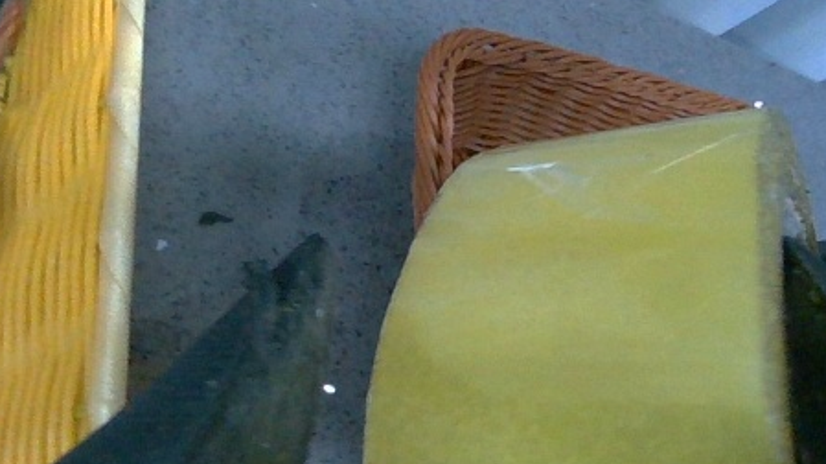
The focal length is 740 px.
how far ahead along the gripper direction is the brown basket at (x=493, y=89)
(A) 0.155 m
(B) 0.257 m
B
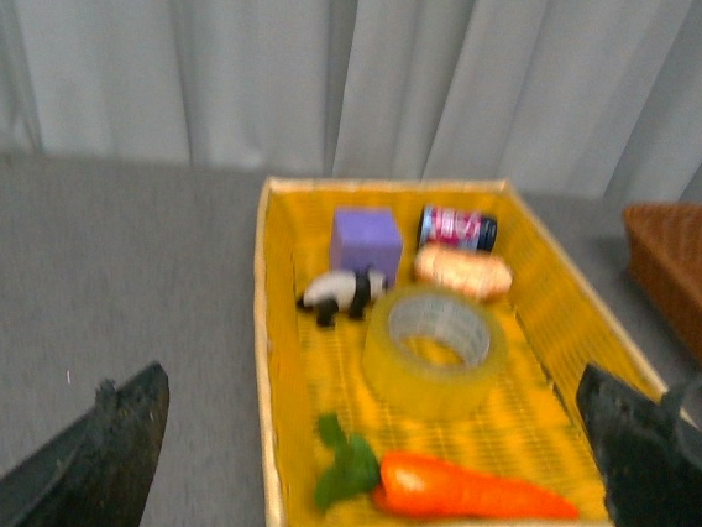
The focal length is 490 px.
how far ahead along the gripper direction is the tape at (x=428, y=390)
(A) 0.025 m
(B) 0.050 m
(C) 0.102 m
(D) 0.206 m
D
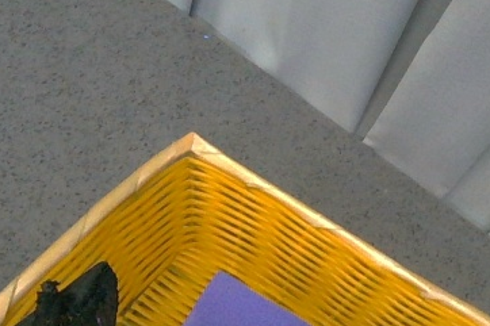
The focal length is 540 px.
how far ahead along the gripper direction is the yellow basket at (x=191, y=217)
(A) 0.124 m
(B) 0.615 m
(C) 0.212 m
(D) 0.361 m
C
